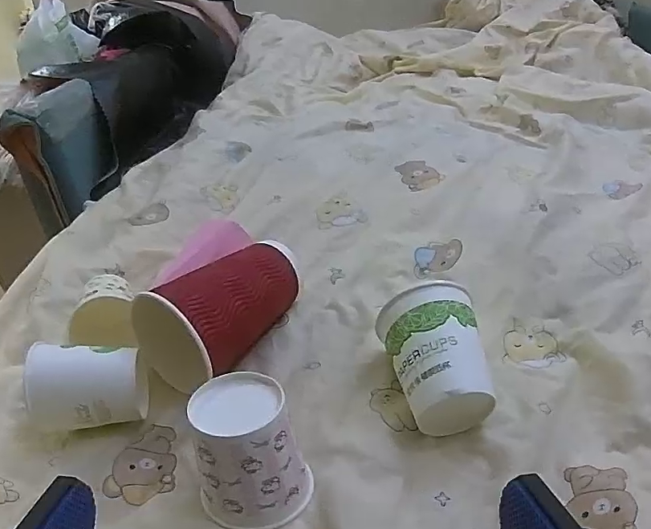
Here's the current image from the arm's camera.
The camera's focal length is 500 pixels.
The actual distance between the spot at pixel (419, 22) and the spot at pixel (500, 159) is close to 46.7 inches.
The range from the camera to the spot at pixel (404, 489) is 10.5 inches.
In this photo, of the spot at pixel (444, 391) and the spot at pixel (500, 159), the one closer to the camera is the spot at pixel (444, 391).
The segment joining the spot at pixel (444, 391) and the spot at pixel (185, 217) has a length of 15.2 inches.
